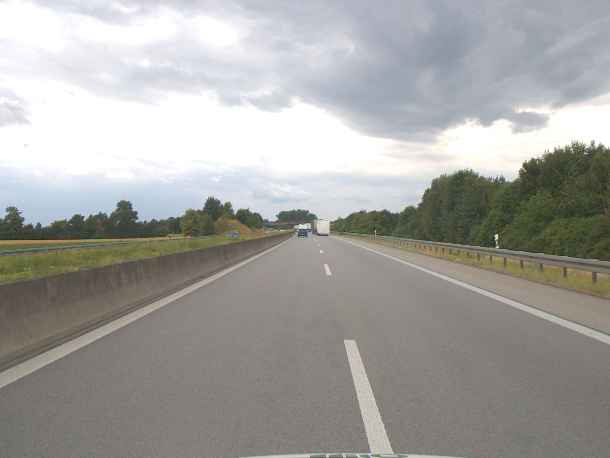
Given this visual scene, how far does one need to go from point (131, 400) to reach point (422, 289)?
10.9m

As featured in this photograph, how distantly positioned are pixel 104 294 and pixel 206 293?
3912 millimetres

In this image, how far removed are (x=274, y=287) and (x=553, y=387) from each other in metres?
10.5

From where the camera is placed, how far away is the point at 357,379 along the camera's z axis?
20.5ft

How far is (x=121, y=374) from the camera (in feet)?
21.4

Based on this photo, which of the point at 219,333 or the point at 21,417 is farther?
the point at 219,333

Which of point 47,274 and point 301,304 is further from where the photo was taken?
point 301,304

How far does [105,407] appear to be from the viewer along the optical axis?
5.32 meters

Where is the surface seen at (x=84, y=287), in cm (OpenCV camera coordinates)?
(-350, 88, 992)

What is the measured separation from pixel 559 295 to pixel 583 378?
838 cm

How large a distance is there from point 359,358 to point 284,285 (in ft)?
30.6

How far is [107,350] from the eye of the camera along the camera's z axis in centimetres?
776

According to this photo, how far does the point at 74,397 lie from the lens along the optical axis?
5.69 m

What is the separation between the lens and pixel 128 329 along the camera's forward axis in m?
9.31

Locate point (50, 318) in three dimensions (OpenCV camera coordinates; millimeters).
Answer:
(-3470, 1167, 8546)

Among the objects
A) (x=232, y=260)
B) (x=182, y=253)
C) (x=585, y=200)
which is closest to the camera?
(x=182, y=253)

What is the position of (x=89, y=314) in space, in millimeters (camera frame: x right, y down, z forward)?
(-3335, 1268, 9683)

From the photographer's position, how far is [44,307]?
8.48 m

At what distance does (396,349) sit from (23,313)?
4.71 m

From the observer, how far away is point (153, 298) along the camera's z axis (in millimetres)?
13328

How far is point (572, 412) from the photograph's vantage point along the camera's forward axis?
512 centimetres

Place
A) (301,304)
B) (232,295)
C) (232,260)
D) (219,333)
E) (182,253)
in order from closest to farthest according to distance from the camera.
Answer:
(219,333) → (301,304) → (232,295) → (182,253) → (232,260)
